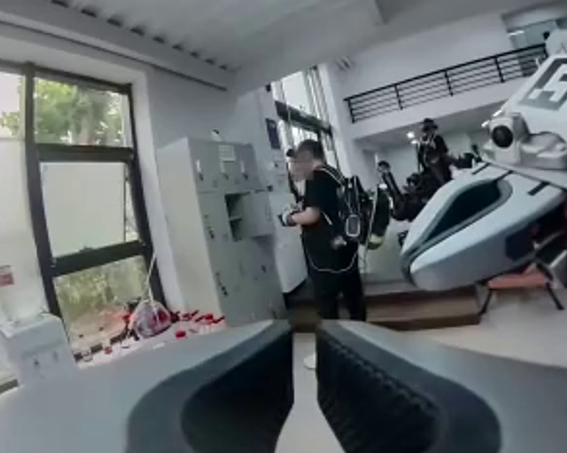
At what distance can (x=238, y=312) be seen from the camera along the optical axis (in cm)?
255.2

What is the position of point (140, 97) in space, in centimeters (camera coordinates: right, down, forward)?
(-139.3, -118.6, 245.4)

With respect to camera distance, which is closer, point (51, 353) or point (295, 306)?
point (51, 353)

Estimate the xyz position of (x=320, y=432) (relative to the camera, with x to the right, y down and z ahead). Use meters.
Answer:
(0.194, 1.193, 1.540)

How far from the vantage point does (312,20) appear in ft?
8.087

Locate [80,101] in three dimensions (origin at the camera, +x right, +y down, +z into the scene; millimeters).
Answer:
(-1827, -1035, 2140)

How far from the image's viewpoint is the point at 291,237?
3479mm

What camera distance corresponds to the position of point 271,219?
2.856 meters

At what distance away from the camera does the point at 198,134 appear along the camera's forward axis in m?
2.957

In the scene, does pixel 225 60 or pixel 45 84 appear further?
pixel 225 60

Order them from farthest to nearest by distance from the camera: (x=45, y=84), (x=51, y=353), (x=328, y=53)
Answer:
(x=328, y=53) > (x=45, y=84) > (x=51, y=353)

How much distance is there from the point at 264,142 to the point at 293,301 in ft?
7.365

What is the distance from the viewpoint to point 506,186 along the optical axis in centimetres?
16.3

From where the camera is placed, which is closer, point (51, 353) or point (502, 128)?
point (502, 128)

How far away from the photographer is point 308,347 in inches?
99.03

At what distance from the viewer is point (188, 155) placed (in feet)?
7.352

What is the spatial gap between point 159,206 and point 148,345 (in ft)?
3.823

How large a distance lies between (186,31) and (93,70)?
3.050 feet

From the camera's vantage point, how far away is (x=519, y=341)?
164.5cm

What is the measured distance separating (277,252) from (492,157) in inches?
120.57

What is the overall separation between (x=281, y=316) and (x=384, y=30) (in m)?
3.175

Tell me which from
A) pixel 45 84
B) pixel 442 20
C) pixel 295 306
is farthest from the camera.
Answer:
pixel 295 306

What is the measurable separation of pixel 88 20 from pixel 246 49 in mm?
1693
